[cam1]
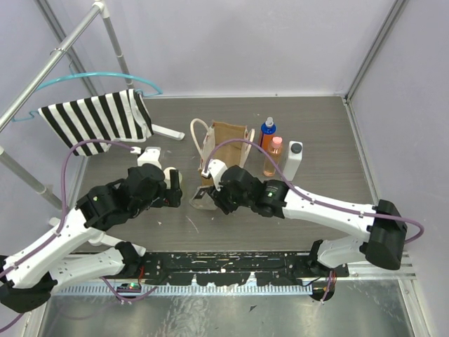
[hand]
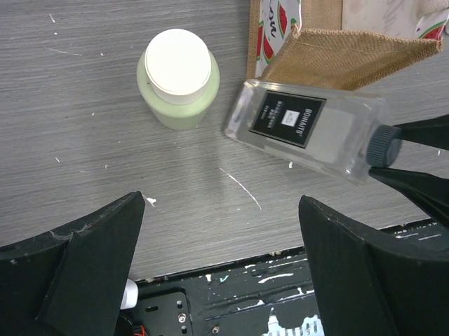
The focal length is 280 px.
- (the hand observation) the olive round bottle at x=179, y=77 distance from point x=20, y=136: 0.247 m
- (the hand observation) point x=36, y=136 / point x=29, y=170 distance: 0.042 m
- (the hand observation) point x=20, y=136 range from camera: 0.322 m
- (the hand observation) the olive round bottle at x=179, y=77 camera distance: 0.194 m
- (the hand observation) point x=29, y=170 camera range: 0.325 m
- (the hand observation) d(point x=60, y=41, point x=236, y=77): 0.216 m
